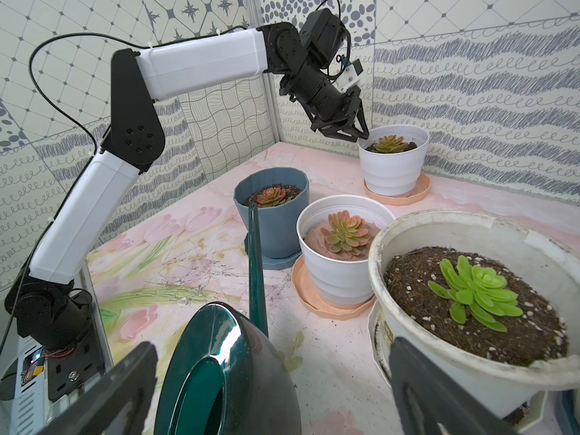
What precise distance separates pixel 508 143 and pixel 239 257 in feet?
1.881

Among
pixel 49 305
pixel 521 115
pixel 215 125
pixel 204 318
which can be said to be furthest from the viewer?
pixel 215 125

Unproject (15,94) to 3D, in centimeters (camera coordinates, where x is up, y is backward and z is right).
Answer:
(23.5, -44.6, -56.6)

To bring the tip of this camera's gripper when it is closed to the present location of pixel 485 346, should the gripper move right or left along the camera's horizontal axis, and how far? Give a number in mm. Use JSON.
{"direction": "right", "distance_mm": 167}

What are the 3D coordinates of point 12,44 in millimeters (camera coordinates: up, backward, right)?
(318, -424, -545)

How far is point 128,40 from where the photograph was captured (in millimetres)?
552

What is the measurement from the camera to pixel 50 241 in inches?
11.68

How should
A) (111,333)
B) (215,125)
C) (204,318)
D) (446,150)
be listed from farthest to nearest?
(215,125) → (446,150) → (111,333) → (204,318)

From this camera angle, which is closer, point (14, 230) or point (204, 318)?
point (204, 318)

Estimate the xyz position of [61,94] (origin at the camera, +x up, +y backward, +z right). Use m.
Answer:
(0.257, -0.496, -0.513)

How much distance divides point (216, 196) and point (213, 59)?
0.418m

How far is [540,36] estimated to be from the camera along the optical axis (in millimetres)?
420

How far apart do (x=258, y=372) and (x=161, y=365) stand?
0.239m

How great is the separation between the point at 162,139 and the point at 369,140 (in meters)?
0.427

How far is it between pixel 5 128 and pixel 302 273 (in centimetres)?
66.7

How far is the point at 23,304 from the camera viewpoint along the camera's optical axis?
0.301 meters

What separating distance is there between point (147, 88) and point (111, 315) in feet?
1.246

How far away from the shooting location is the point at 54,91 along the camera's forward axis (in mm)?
487

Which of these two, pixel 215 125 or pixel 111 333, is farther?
pixel 215 125

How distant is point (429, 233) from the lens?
302 mm

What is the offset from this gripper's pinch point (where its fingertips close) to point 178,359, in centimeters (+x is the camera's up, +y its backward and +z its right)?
(-6.2, -10.3, -8.7)

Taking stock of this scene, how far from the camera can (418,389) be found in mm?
81

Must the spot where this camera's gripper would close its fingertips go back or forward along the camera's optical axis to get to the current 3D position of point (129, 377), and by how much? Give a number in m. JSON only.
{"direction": "back", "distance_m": 0.021}

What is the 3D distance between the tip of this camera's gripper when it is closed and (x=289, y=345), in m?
0.277

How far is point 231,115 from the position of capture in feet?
2.671

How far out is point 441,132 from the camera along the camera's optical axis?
0.584m

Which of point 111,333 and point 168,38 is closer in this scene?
point 111,333
